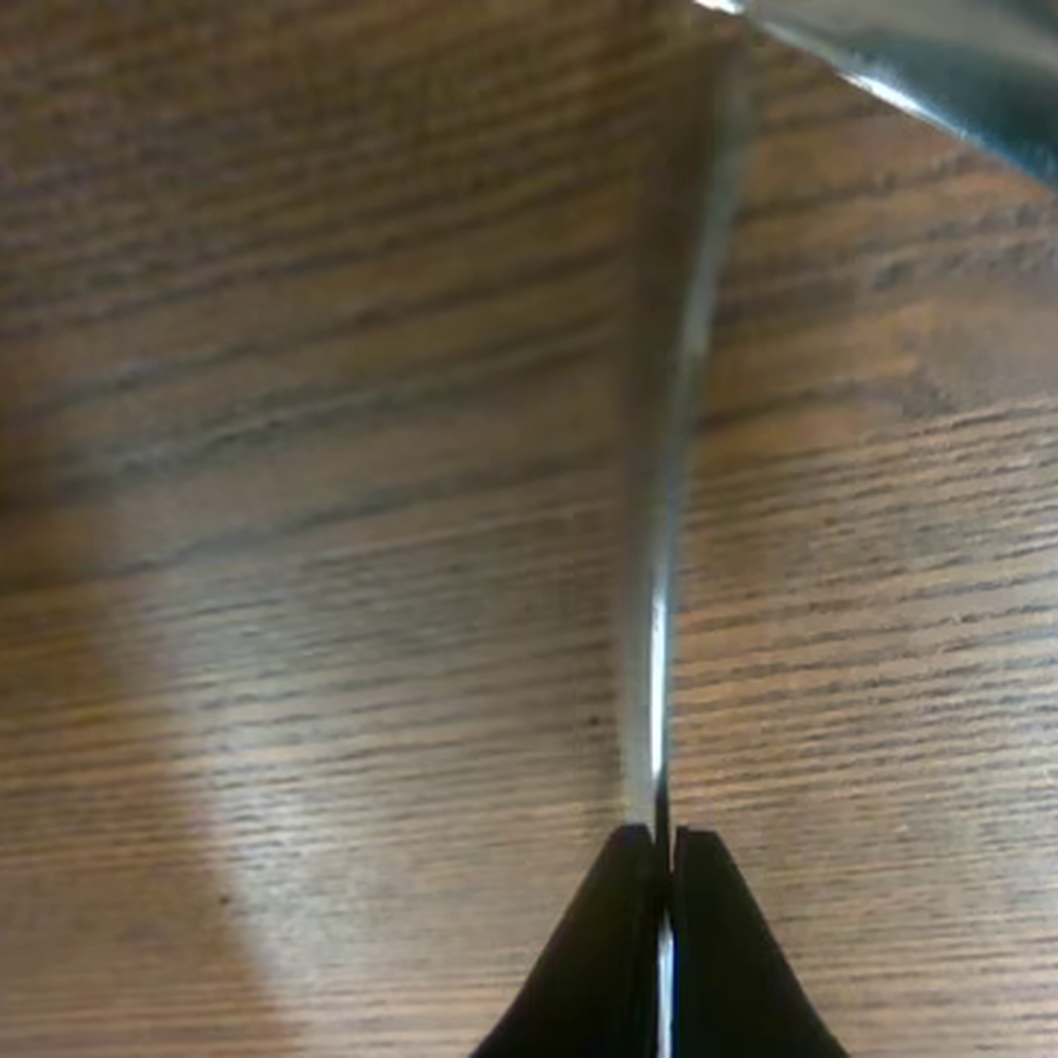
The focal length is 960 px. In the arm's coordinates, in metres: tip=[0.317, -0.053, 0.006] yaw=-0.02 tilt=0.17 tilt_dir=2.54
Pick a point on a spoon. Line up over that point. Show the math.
Spoon: at (977, 63)
Where the gripper would land: (678, 780)
Error right in the picture ≈ 0.024 m
Error up in the picture ≈ 0.076 m
Picture right, in the arm's axes = (cos(yaw), sin(yaw)) = (cos(-0.02), sin(-0.02)) = (1.000, -0.020)
Picture up, in the arm's axes = (-sin(yaw), cos(yaw)) = (0.020, 1.000)
Move = error right * picture right + error up * picture up = 0.024 * (1.000, -0.020) + 0.076 * (0.020, 1.000) = (0.026, 0.076) m
Goal = tip + move = (0.317, -0.053) + (0.026, 0.076) = (0.343, 0.023) m
Length of the move = sqrt(0.026^2 + 0.076^2) = 0.080 m
Already lined up (within 0.02 m)? 0.080 >= 0.02, so no
